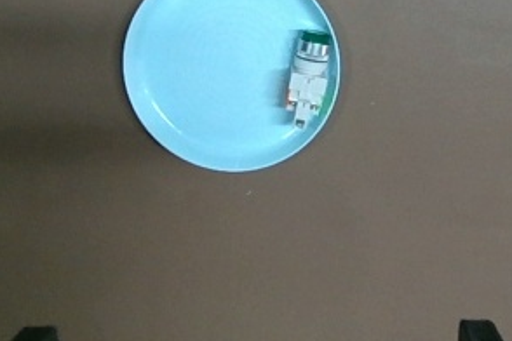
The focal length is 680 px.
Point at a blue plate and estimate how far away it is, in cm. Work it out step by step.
Pixel: (213, 33)
Edges: (124, 66), (340, 66)
Size in the image = 340 - 124 = 216 px
True size ≈ 18.6 cm
Distance = focal length · true size / size in the image = 680 · 18.6 / 216 = 58.6 cm
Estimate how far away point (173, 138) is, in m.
0.60
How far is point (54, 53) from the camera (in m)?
0.59
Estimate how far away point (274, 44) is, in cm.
58.5
